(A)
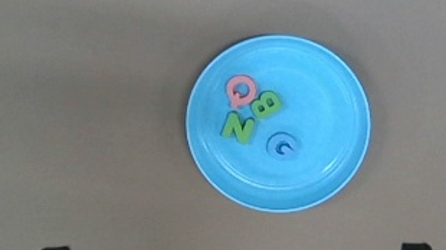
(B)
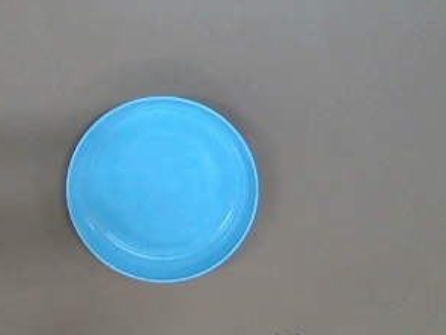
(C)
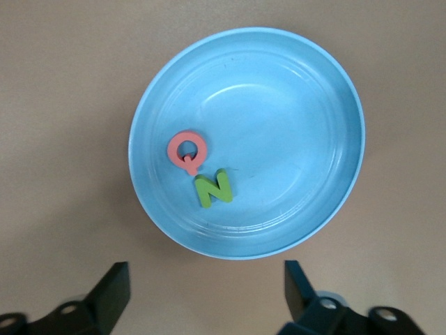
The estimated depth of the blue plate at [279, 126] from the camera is 233 millimeters.
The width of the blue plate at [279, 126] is 191 millimeters.
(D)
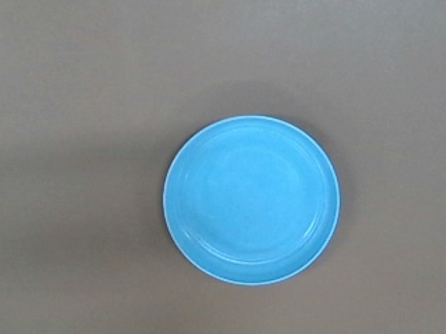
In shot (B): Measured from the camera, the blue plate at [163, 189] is 619 millimeters away.
